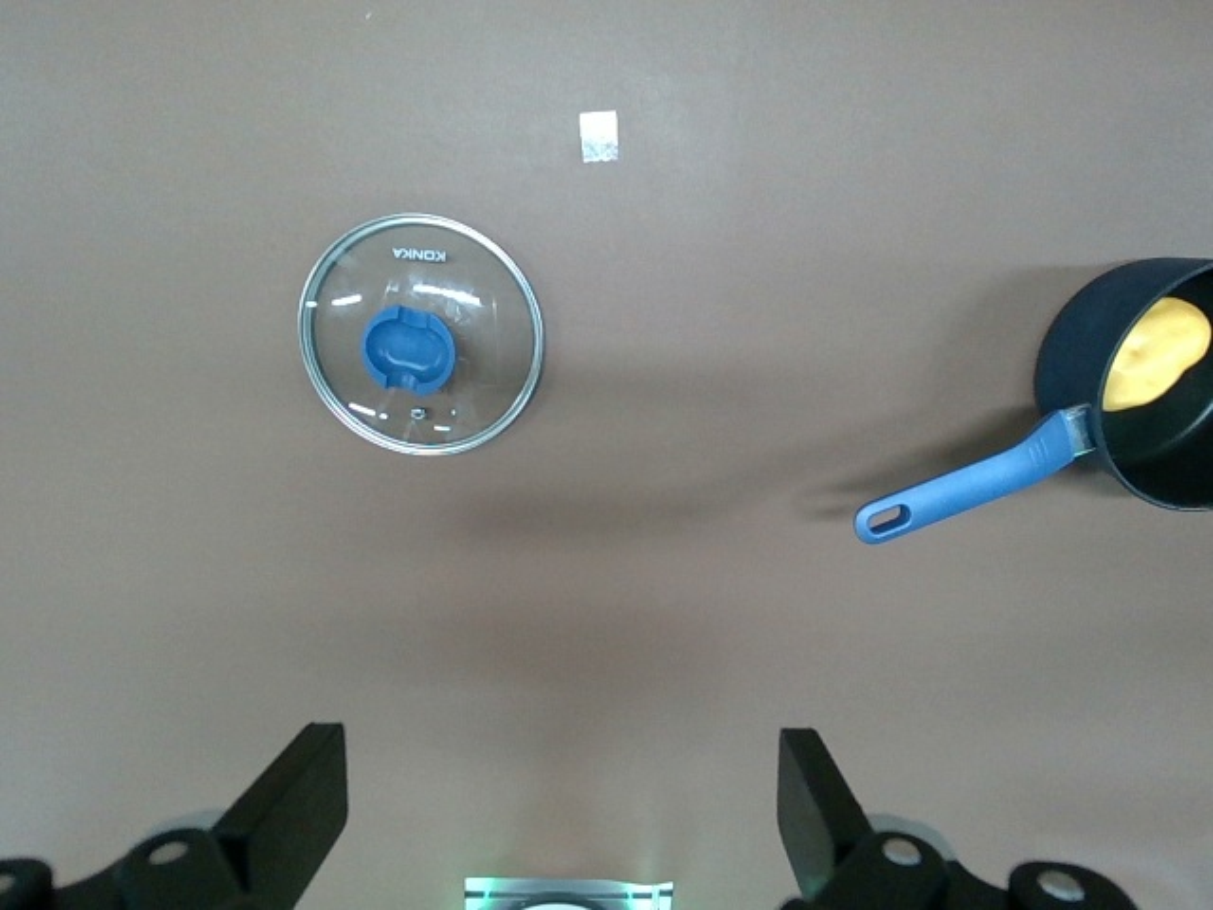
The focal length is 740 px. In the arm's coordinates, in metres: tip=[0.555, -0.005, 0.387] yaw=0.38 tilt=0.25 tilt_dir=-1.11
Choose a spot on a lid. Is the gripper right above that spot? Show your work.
Lid: at (421, 334)
Spot straight below the gripper: (584, 370)
Gap right in the picture: about -0.108 m
Gap up in the picture: about 0.034 m
Picture right, in the arm's axes = (cos(yaw), sin(yaw)) = (cos(0.38), sin(0.38)) = (0.929, 0.371)
Picture up, in the arm's axes = (-sin(yaw), cos(yaw)) = (-0.371, 0.929)
Move = gap right * picture right + gap up * picture up = -0.108 * (0.929, 0.371) + 0.034 * (-0.371, 0.929) = (-0.113, -0.008) m
Target = tip + move = (0.555, -0.005) + (-0.113, -0.008) = (0.442, -0.013) m
Length of the move = sqrt((-0.113)^2 + (-0.008)^2) = 0.113 m
Lined up (within 0.02 m)? 0.113 >= 0.02, so no
